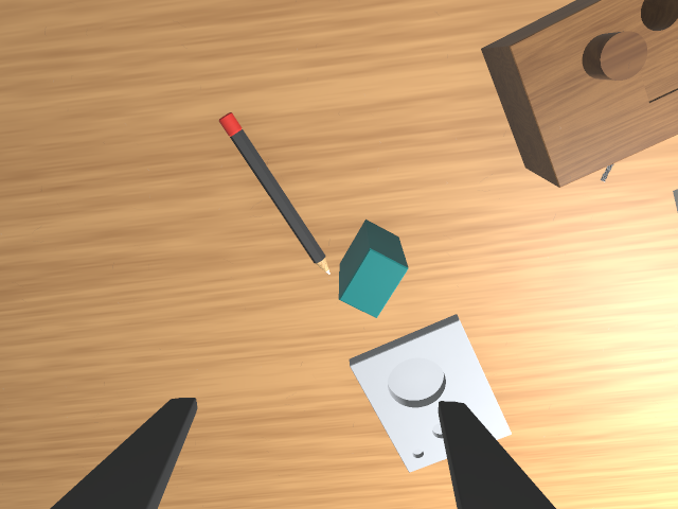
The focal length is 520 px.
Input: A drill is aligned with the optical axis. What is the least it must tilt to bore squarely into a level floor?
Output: Roughly 20 degrees.
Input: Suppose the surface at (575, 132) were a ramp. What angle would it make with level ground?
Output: Roughly 0 degrees.
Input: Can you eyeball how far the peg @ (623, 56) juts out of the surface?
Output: Roughly 2.1 centimeters.
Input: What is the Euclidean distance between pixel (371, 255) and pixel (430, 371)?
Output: Roughly 14.8 centimeters.
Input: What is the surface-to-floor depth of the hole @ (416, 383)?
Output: Roughly 0.9 centimeters.
